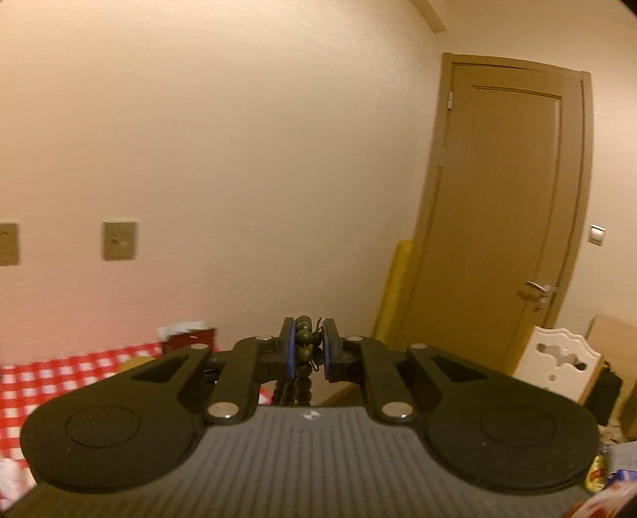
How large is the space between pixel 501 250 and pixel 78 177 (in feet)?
5.344

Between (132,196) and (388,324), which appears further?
(388,324)

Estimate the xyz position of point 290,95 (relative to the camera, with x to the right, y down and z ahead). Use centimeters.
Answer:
(-6.0, -47.1, 80.1)

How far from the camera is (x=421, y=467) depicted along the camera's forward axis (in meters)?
0.041

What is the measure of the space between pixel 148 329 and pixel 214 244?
29.8 centimetres

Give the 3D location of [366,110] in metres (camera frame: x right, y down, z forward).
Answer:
(0.223, -0.564, 1.072)

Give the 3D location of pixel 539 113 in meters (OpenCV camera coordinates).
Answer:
(1.144, -0.695, 1.028)

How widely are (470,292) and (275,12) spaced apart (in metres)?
1.483

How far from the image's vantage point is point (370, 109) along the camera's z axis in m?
1.090

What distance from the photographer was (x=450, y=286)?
1449mm

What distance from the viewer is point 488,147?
124.9 cm

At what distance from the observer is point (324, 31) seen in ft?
2.607

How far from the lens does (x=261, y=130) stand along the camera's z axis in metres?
0.776

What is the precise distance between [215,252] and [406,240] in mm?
1159

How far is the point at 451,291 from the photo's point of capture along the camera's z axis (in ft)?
4.744

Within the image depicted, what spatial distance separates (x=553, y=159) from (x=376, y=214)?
96.2cm

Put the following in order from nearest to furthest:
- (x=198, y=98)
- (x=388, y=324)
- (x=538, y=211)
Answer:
1. (x=198, y=98)
2. (x=538, y=211)
3. (x=388, y=324)

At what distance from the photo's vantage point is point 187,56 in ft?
1.783

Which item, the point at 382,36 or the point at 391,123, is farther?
the point at 391,123

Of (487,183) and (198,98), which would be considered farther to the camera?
(487,183)

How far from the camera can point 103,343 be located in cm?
59.1

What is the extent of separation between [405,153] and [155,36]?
1244 mm

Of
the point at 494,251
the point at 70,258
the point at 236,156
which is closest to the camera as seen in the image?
the point at 70,258
